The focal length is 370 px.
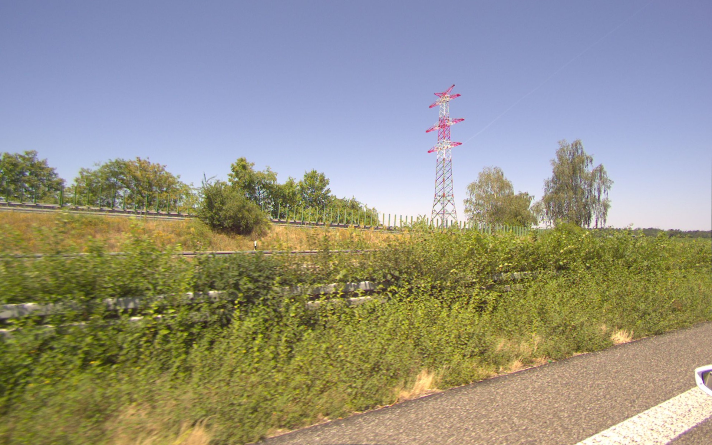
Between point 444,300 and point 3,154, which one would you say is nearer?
point 444,300

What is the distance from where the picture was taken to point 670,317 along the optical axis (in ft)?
19.0

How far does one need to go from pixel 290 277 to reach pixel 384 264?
1298 mm

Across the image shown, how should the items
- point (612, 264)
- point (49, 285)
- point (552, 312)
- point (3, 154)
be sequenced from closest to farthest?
point (49, 285)
point (552, 312)
point (612, 264)
point (3, 154)

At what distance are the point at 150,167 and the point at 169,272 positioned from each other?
110 ft

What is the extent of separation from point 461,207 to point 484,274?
51.4 metres

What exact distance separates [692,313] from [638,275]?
94 cm

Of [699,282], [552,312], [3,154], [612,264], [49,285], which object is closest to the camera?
[49,285]

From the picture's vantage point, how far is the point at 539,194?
51.9 meters

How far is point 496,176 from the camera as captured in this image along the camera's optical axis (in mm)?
52460

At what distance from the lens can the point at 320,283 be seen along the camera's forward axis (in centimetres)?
431

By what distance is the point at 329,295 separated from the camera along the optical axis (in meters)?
4.16

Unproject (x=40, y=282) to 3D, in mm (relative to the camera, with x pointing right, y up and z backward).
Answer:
(-2703, -467, -3107)

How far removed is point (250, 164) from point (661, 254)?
110 feet

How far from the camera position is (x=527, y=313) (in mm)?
4786

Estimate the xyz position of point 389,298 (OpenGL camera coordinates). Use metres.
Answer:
(0.40, -0.91, -4.72)

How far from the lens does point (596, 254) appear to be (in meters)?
6.97

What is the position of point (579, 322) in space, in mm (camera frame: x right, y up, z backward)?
(3025, -1283, -5015)

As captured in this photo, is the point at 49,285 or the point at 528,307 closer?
the point at 49,285

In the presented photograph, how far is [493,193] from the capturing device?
5346cm

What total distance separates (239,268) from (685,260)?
1072 cm

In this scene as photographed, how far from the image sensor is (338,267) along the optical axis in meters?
4.75
